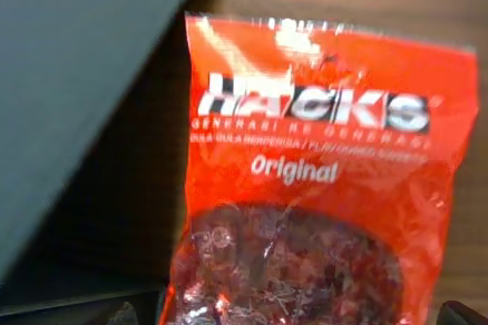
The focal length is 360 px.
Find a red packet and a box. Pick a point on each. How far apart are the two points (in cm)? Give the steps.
Red packet: pixel (312, 212), depth: about 12.0 cm
Box: pixel (29, 133), depth: about 10.9 cm
Offset across the image: about 9.0 cm
Depth offset = 12.0 - 10.9 = 1.1 cm
Straight-line distance = sqrt(offset across the image^2 + depth offset^2) = sqrt(9.0^2 + 1.1^2) = 9.1 cm
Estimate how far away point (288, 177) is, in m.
0.125
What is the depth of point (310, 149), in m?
0.126
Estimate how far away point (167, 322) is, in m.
0.129
